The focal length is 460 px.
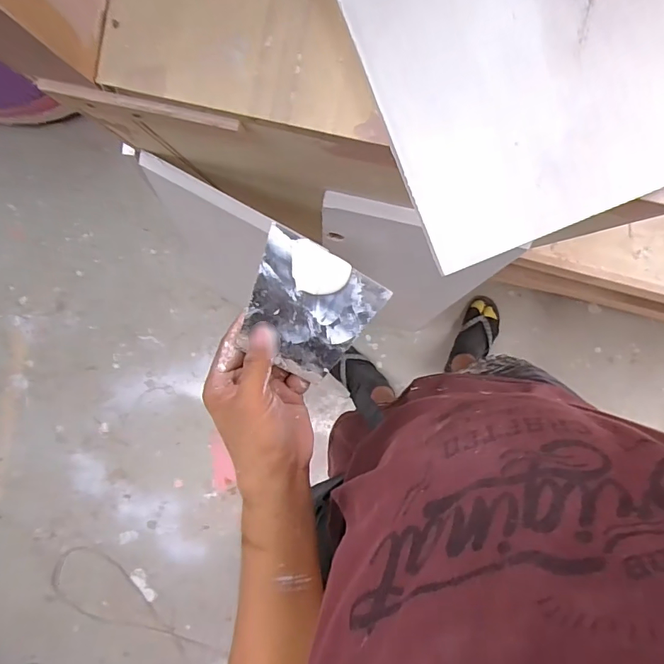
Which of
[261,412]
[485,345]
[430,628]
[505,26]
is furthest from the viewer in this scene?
[485,345]

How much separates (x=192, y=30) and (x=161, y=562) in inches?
57.69

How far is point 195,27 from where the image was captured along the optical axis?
389 millimetres

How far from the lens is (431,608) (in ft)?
0.73

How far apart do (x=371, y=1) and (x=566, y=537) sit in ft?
1.32

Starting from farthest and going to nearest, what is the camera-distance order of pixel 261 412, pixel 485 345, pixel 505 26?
1. pixel 485 345
2. pixel 505 26
3. pixel 261 412

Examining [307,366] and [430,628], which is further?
[307,366]

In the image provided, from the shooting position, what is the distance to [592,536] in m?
0.23

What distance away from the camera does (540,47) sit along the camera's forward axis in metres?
0.36

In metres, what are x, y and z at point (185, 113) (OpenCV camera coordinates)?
(-0.132, -0.197, 0.410)

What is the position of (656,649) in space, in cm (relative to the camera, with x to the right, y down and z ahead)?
(11.7, 11.4, 16.4)

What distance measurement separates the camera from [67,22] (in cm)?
35.7

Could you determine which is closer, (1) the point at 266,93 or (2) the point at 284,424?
(2) the point at 284,424

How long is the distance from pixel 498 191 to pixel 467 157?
3.8cm

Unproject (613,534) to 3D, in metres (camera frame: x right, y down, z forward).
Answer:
(0.135, 0.097, 0.218)

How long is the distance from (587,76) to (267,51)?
0.861ft

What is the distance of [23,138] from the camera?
142.3 cm

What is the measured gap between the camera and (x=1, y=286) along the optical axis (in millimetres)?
1304

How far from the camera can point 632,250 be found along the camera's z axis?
0.86 metres

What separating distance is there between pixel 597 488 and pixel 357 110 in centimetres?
33.6

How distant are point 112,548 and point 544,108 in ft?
5.23

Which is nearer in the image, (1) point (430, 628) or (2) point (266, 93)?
(1) point (430, 628)

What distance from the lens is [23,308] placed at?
4.339ft
